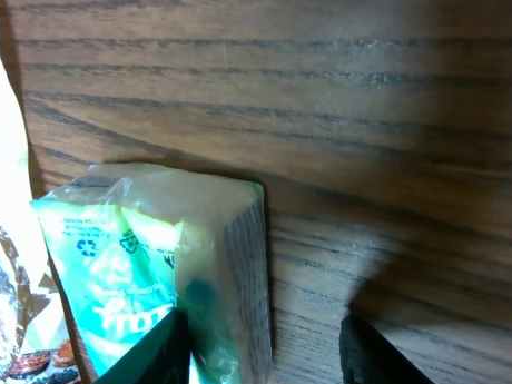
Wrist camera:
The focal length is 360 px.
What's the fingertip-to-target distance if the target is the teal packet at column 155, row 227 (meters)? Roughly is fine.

0.04 meters.

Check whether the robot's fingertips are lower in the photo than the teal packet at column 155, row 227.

Yes.

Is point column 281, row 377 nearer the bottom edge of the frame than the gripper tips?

Yes.

